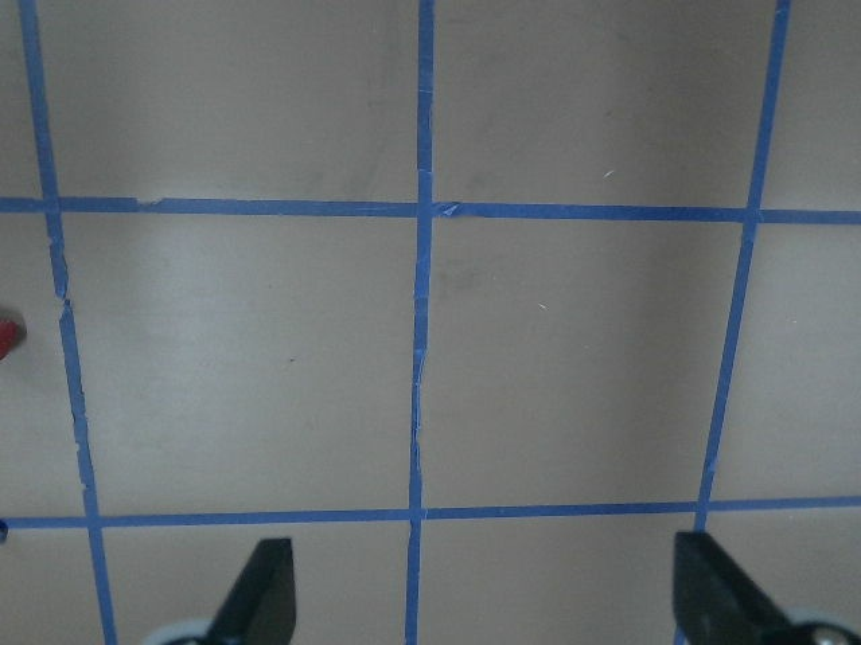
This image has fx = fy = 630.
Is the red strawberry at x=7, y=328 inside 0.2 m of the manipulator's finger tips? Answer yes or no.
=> no
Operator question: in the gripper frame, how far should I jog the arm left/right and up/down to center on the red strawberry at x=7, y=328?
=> left: 0.297 m, then up: 0.029 m
